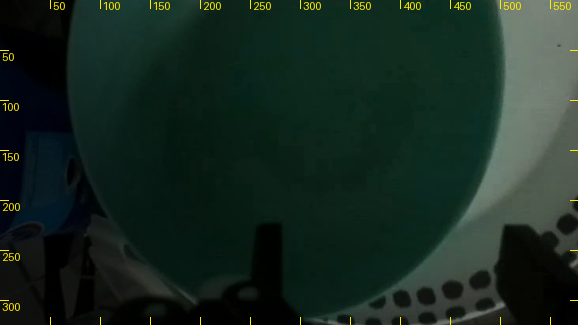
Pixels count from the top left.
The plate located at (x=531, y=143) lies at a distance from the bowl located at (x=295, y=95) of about 10 centimeters.
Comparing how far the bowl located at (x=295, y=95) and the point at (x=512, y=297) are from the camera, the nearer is the point at (x=512, y=297).
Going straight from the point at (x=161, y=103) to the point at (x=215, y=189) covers 5 centimeters.
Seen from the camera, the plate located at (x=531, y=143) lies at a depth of 23 centimeters.
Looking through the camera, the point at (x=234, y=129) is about 27 centimeters away.
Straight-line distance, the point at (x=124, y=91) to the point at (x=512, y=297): 18 centimeters.
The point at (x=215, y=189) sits 26 centimeters from the camera.
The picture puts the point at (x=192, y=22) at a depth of 26 centimeters.
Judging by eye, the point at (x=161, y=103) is 26 centimeters from the camera.
